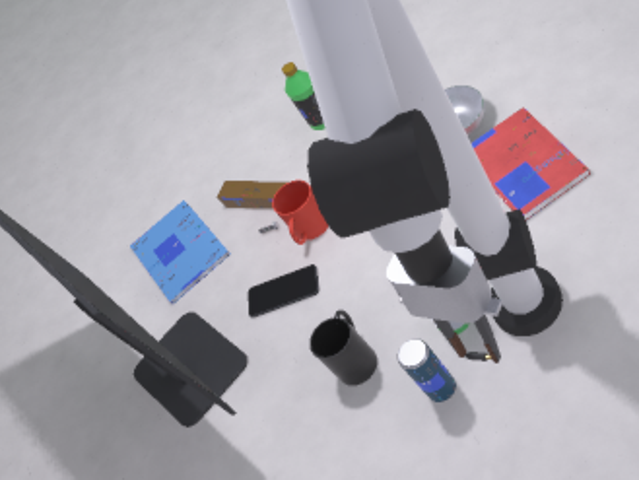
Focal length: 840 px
Operator: How far is it from the box at (249, 193) over to the point at (401, 12)?
A) 0.94 meters B) 1.47 meters
Robot: A)
Operator: Could you work out the distance between the monitor at (181, 337) and the bottle at (302, 94)?
A) 0.26 meters B) 0.56 meters C) 0.12 meters
Robot: B)
Operator: Which is the far one, the mug at (350, 360) or the bottle at (302, 94)?
A) the mug B) the bottle
Robot: B)
